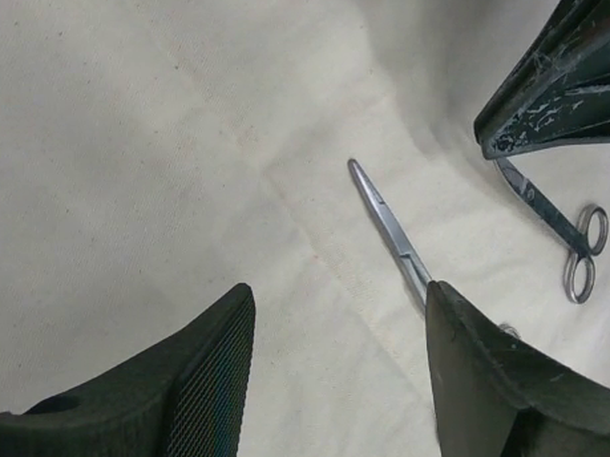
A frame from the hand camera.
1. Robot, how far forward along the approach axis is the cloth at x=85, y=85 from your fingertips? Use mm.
around 47 mm
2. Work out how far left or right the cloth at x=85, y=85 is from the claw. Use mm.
69 mm left
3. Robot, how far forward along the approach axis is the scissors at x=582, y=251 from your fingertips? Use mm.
around 101 mm
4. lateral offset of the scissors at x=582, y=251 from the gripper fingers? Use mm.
127 mm right
